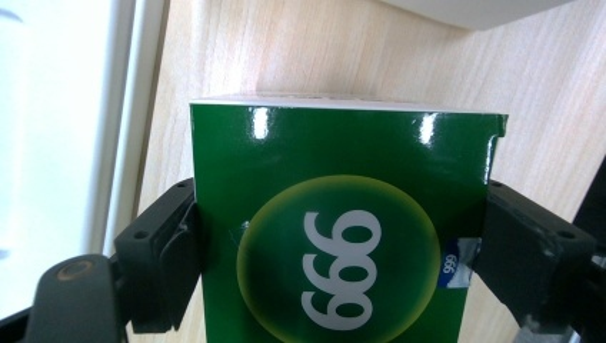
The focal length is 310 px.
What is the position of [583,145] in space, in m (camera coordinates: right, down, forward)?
(0.152, -0.014, 0.166)

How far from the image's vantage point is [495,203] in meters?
0.077

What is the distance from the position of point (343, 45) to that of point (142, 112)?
0.339 ft

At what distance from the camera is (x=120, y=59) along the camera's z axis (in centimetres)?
13.0

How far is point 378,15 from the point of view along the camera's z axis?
0.488 feet

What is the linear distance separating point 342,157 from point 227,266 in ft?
0.135

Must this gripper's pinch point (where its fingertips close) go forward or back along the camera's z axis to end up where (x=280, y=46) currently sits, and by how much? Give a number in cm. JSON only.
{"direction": "forward", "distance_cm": 3.6}

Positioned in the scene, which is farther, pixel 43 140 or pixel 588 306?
pixel 43 140

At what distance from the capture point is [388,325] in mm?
85

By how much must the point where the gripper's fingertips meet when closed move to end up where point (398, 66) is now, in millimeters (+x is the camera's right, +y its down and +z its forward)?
(38, -60, 41)

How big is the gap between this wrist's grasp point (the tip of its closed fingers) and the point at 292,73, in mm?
70

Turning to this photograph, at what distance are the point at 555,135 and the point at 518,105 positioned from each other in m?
0.028

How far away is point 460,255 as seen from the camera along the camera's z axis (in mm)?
82

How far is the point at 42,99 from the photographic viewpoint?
0.422 feet

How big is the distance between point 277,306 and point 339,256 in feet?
0.072

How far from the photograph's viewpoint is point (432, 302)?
0.084 metres

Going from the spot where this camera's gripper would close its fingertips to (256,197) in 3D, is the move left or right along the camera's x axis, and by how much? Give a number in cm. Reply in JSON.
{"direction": "left", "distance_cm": 2.1}

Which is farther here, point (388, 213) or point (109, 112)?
point (109, 112)

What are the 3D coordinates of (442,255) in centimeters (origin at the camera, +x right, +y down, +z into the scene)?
(3.7, 2.2, 8.1)

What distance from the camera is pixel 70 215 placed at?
0.139 metres

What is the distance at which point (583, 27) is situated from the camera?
0.503ft

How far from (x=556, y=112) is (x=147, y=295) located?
7.91 inches

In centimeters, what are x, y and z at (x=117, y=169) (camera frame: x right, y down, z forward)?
(-8.7, -0.1, 14.4)

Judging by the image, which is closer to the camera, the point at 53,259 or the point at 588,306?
the point at 588,306

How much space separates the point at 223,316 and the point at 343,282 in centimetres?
3.5
